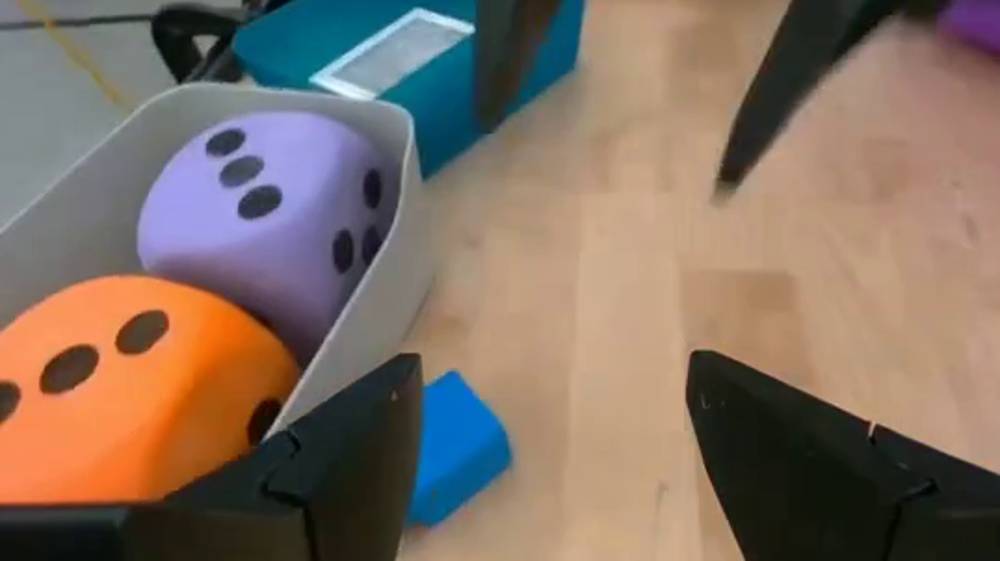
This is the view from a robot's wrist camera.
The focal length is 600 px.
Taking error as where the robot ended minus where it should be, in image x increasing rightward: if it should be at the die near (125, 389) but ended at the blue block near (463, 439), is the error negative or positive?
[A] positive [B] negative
[A]
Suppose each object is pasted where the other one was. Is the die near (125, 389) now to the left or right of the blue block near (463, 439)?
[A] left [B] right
[B]
